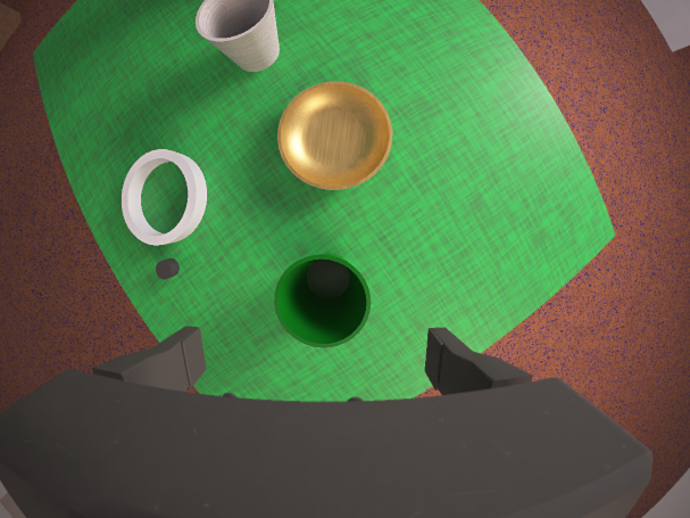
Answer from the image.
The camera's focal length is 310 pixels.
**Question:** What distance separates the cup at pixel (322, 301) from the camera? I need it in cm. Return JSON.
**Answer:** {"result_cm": 28.9}

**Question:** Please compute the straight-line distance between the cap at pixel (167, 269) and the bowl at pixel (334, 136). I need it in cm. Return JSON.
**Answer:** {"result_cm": 20.8}

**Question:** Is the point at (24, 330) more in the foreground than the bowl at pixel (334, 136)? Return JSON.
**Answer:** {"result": false}

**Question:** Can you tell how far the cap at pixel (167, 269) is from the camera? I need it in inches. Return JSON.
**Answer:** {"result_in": 10.9}

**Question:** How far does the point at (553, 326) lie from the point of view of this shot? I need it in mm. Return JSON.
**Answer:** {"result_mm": 984}

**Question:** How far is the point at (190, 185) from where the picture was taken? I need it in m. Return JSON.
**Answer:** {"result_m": 0.259}

